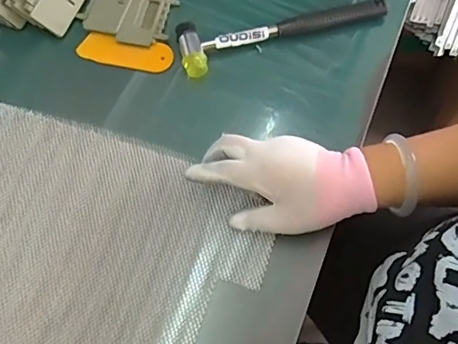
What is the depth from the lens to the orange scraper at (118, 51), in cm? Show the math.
Edges: (78, 46), (174, 60)
True size across the line of sight ≈ 11.1 cm
Size in the image = √((174 − 78)² + (60 − 46)²) = 97 px
Focal length ≈ 490 px
Depth = focal length × true size ÷ size in the image = 490 × 11.1 ÷ 97 = 56.1 cm
